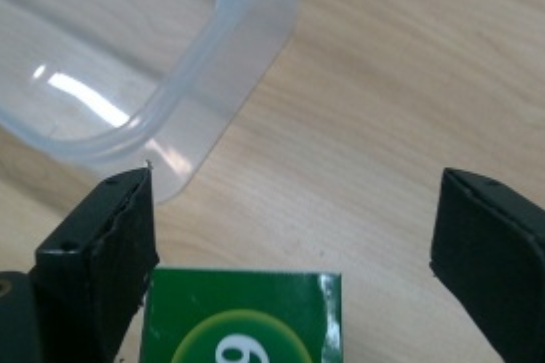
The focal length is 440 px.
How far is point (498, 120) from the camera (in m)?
0.270
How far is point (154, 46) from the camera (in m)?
0.292
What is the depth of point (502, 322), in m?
0.076
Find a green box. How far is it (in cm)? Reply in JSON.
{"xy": [244, 328], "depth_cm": 15.7}
